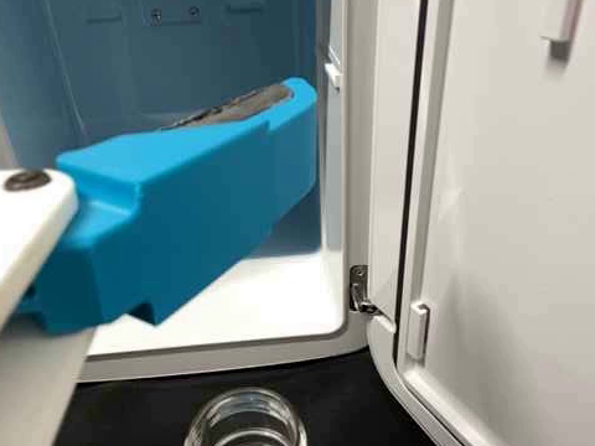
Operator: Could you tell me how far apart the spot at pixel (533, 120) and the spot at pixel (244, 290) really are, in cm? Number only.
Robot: 24.0
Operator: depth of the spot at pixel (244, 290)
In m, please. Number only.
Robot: 0.386
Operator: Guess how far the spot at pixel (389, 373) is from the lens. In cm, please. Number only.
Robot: 32.7
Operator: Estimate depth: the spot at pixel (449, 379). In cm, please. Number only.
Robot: 28.7
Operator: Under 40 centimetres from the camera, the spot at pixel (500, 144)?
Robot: yes
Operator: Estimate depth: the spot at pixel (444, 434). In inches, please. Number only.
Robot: 11.7
